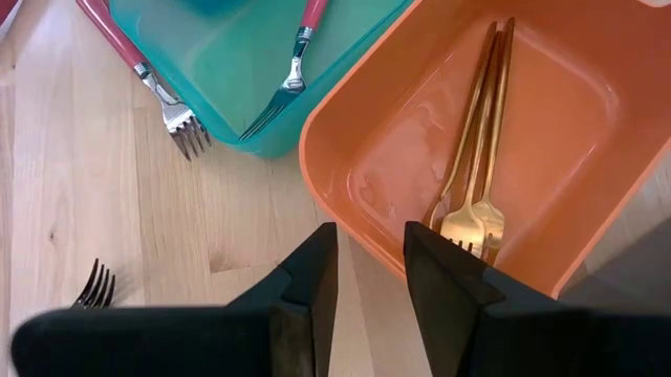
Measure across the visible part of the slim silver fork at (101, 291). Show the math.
Real size ~ 2.0 cm
Edge pixels: (86, 284), (113, 297)
Size in the image = sqrt((113 - 86)**2 + (297 - 284)**2) = 30 px
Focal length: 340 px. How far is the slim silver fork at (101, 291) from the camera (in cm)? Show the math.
Distance from the camera = focal length * real size / size in the image = 340 * 2.0 / 30 = 22.7 cm
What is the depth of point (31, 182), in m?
0.249
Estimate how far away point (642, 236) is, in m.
0.209
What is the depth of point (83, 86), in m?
0.263
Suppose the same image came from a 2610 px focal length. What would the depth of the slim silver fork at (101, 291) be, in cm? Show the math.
Distance from the camera = focal length * real size / size in the image = 2610 * 2.0 / 30 = 174.0 cm
